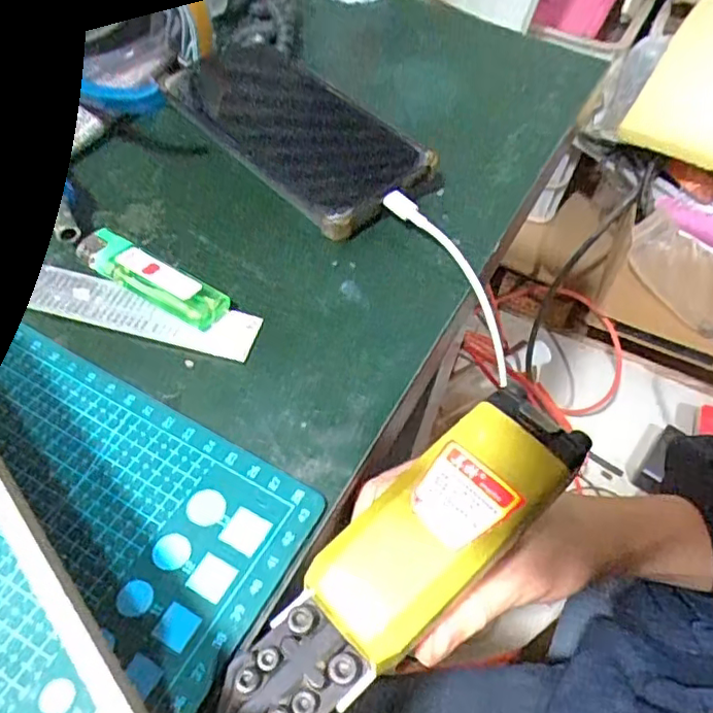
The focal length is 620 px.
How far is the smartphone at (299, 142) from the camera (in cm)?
36.7
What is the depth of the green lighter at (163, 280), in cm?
28.8
